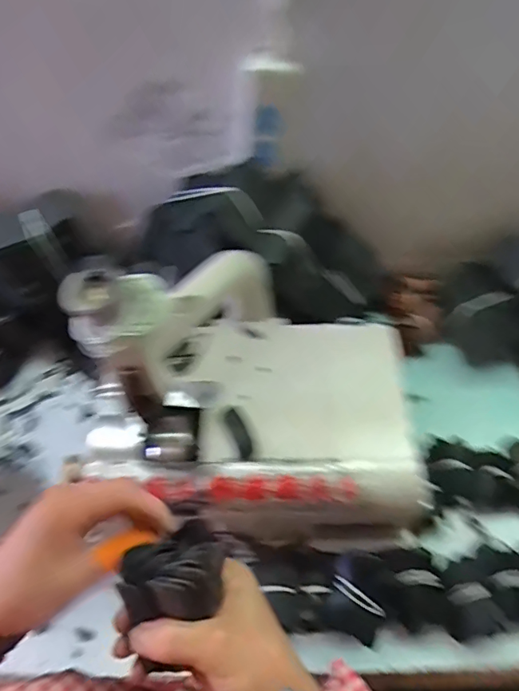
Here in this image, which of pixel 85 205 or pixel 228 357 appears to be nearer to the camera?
pixel 228 357

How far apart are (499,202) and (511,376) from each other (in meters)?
0.25

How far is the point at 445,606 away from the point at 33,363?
1.998 feet

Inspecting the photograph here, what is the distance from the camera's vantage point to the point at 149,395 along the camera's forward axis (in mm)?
457

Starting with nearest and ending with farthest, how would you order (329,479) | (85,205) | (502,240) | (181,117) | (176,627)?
(176,627), (329,479), (181,117), (85,205), (502,240)

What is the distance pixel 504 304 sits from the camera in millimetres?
657

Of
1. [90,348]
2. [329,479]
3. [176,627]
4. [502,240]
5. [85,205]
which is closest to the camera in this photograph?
[176,627]

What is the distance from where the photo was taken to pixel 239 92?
52.3 centimetres

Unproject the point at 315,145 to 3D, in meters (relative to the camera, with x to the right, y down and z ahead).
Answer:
(0.064, -0.227, 0.556)

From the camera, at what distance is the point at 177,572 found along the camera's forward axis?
277mm

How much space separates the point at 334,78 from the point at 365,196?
16.9 centimetres

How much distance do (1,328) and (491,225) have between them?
702 mm

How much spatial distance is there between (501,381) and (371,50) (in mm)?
461

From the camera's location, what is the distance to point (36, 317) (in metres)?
0.67

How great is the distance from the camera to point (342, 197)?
0.63m

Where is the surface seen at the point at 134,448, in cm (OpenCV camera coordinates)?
(-13.2, 10.8, 51.6)

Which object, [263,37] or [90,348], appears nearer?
[90,348]

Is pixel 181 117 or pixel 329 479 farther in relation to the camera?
pixel 181 117

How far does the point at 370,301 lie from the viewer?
29.34 inches

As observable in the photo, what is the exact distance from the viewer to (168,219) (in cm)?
56.0

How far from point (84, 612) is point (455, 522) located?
43.1cm

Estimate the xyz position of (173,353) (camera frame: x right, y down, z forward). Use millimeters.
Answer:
(-99, 10, 564)

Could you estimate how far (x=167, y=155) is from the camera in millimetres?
592
